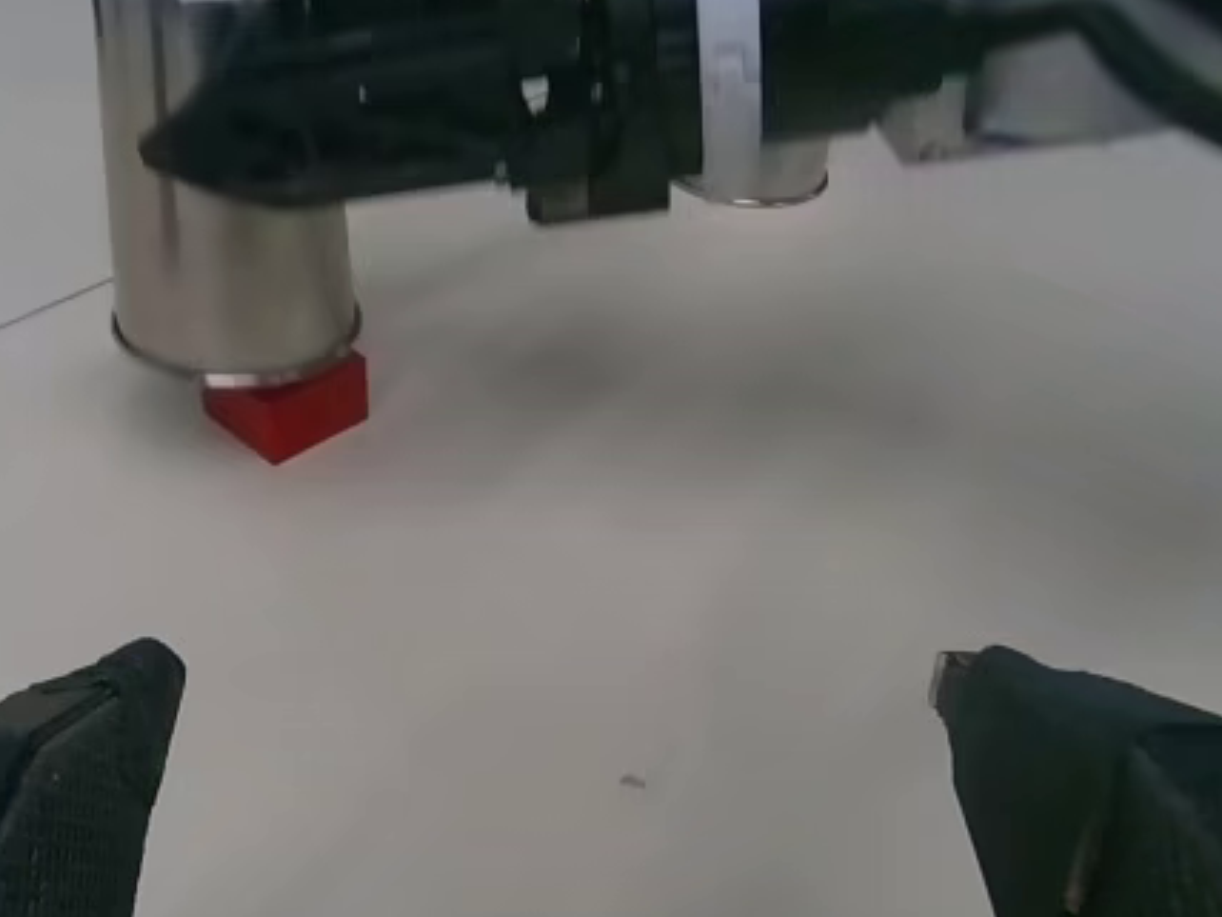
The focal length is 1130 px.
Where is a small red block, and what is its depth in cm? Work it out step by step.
Pixel: (286, 409)
Edge pixels: (218, 425), (366, 396)
Size in the image = √((366 − 218)² + (425 − 396)²) = 151 px
Real size ≈ 3.9 cm
Distance from the camera = focal length × real size / size in the image = 1130 × 3.9 / 151 = 29.2 cm
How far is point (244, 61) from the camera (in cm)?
21.3
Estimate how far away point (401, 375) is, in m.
0.310
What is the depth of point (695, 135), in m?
0.208
